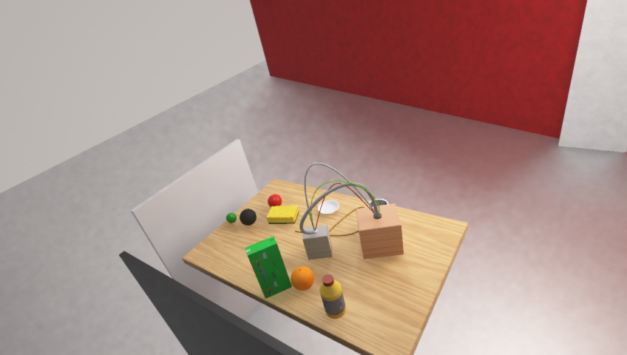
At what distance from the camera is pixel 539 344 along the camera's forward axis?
149.3 cm

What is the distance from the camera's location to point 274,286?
1.051m

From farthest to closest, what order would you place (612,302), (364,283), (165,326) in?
(165,326)
(612,302)
(364,283)

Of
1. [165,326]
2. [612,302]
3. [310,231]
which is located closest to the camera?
[310,231]

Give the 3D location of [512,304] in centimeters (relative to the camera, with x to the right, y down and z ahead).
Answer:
(96.0, 61.1, 166.8)

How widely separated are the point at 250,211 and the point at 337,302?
1.866ft

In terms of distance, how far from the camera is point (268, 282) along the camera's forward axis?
1033 millimetres

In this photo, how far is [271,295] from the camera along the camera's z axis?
3.488 ft

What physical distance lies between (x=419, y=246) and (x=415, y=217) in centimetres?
14.2

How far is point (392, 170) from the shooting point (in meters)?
2.831

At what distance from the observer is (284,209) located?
4.488 ft

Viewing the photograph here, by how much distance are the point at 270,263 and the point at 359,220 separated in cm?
30.5

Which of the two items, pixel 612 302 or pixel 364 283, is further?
pixel 612 302

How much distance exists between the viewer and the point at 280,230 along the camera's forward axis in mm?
1320

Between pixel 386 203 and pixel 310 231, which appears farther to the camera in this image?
pixel 386 203

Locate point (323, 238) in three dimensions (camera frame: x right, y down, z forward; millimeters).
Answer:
(32, 195, 1105)

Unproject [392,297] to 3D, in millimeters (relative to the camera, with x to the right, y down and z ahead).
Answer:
(224, 338, 975)

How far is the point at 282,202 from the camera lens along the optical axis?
1474mm

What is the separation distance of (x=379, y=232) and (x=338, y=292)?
235mm

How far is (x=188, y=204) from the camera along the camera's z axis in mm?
1486

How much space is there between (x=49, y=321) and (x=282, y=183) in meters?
1.859

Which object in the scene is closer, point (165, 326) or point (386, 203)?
point (386, 203)

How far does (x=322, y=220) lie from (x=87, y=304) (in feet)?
6.161
